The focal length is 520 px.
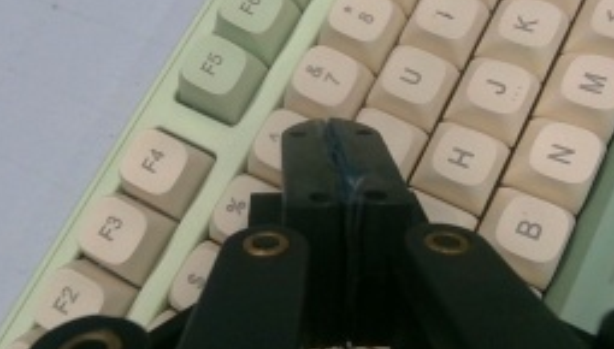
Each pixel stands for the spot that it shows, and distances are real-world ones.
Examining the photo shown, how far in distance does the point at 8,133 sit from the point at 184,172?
10.1 cm

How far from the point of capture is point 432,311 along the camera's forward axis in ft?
0.225

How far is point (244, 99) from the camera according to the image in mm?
135

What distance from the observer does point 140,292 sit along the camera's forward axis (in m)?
0.123

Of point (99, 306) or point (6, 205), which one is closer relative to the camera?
point (99, 306)

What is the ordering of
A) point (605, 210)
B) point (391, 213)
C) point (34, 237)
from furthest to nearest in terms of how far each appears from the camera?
point (34, 237) > point (605, 210) > point (391, 213)

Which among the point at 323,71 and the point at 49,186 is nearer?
the point at 323,71

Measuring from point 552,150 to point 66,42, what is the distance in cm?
17.2

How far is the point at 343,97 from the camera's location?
5.00 inches

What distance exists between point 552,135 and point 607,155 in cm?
1.5

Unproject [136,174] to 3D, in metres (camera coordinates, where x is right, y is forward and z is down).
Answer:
(-0.041, 0.124, 0.000)

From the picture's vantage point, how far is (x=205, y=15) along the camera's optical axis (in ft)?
0.458

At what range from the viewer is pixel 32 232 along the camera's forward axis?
17.1cm

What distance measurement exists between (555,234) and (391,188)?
0.045 meters

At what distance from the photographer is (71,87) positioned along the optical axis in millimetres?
189

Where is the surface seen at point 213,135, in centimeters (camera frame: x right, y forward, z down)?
(-2.4, 13.6, -1.0)

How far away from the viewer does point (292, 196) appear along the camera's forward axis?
8.6cm

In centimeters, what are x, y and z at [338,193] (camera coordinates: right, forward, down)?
(0.5, 8.8, 0.3)

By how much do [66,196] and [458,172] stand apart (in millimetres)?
128

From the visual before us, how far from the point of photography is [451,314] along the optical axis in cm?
6.3

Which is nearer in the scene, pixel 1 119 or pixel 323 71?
pixel 323 71

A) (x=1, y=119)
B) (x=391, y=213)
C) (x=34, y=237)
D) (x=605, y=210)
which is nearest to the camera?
(x=391, y=213)

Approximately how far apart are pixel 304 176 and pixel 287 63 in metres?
0.054
